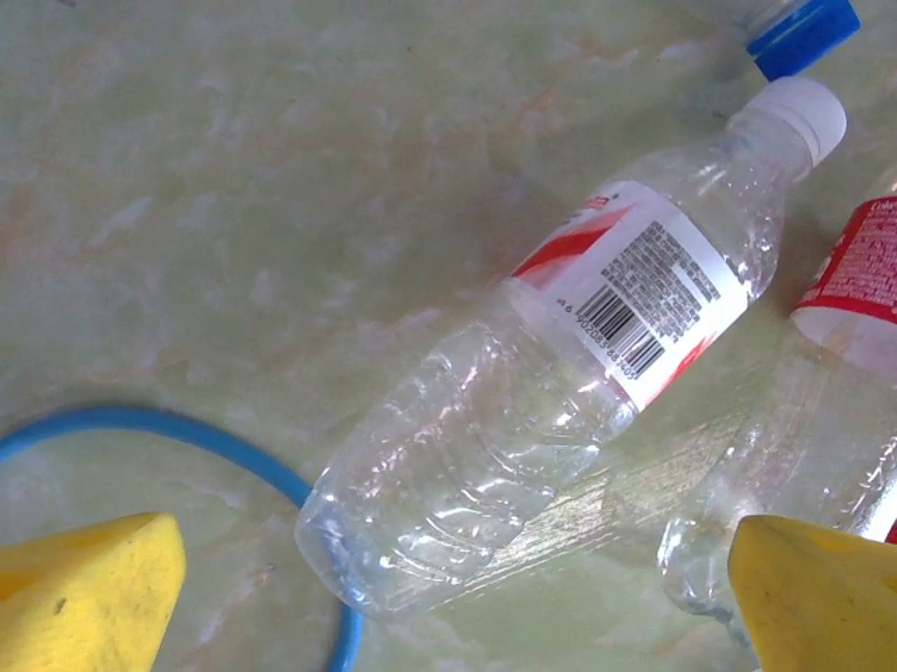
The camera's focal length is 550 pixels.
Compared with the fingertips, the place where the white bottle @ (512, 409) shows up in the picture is higher.
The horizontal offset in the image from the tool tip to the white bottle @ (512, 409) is 1.7 centimetres to the right.
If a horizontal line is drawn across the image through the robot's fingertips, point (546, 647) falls below it.
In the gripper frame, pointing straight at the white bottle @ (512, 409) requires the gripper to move down.
